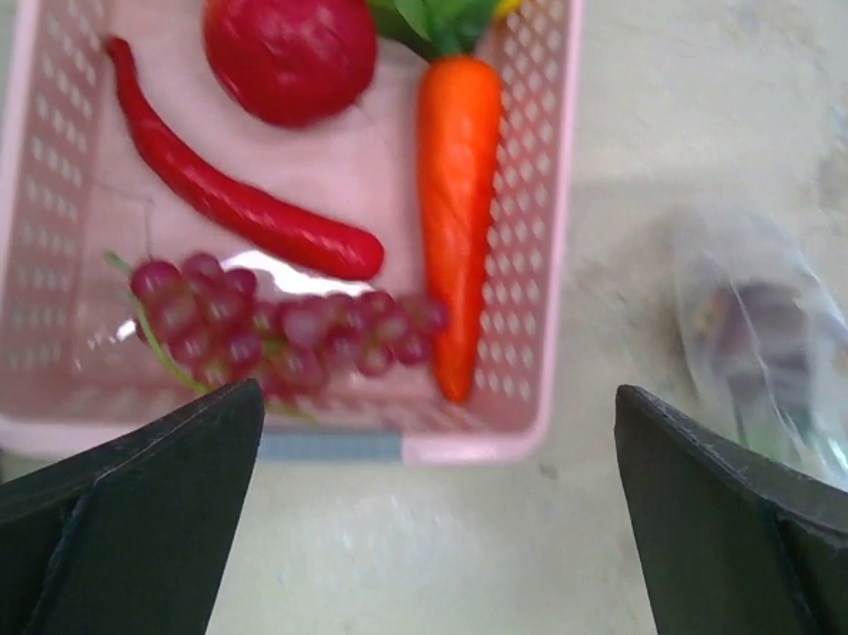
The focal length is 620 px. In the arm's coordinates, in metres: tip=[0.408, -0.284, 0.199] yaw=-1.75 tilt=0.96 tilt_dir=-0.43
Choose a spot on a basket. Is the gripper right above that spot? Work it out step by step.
Basket: at (376, 420)
Spot straight below the gripper: (342, 370)
Offset right in the picture ≈ 0.014 m
Offset up in the picture ≈ -0.021 m
Picture right, in the arm's axes = (cos(yaw), sin(yaw)) = (cos(-1.75), sin(-1.75)) = (-0.178, -0.984)
Picture up, in the arm's axes = (-sin(yaw), cos(yaw)) = (0.984, -0.178)
Move = offset right · picture right + offset up · picture up = 0.014 · (-0.178, -0.984) + (-0.021) · (0.984, -0.178) = (-0.023, -0.010) m
Goal = tip + move = (0.408, -0.284) + (-0.023, -0.010) = (0.385, -0.294) m
Length of the move = √((-0.023)² + (-0.010)²) = 0.025 m
Lined up (within 0.02 m)? 0.025 ≥ 0.02, so no
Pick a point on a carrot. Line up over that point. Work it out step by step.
Carrot: at (461, 83)
Spot straight below the gripper: (342, 370)
Offset right in the picture ≈ 0.053 m
Offset up in the picture ≈ 0.138 m
Picture right, in the arm's axes = (cos(yaw), sin(yaw)) = (cos(-1.75), sin(-1.75)) = (-0.178, -0.984)
Picture up, in the arm's axes = (-sin(yaw), cos(yaw)) = (0.984, -0.178)
Move = offset right · picture right + offset up · picture up = 0.053 · (-0.178, -0.984) + 0.138 · (0.984, -0.178) = (0.126, -0.077) m
Goal = tip + move = (0.408, -0.284) + (0.126, -0.077) = (0.534, -0.361) m
Length of the move = √(0.126² + (-0.077)²) = 0.148 m
Lined up before moving (within 0.02 m)? 0.148 ≥ 0.02, so no
